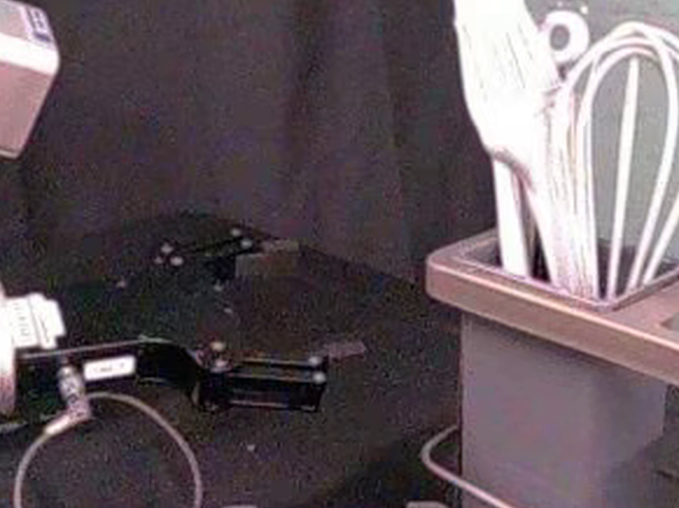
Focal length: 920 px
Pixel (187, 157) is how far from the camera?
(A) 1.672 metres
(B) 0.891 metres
(B)
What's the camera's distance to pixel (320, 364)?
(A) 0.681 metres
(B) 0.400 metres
(B)
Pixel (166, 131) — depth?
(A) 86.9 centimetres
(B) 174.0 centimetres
(A)
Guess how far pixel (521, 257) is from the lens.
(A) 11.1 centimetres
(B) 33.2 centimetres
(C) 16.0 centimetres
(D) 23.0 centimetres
(B)
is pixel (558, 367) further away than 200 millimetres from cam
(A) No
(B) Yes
(B)
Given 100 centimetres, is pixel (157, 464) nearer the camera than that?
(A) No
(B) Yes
(B)
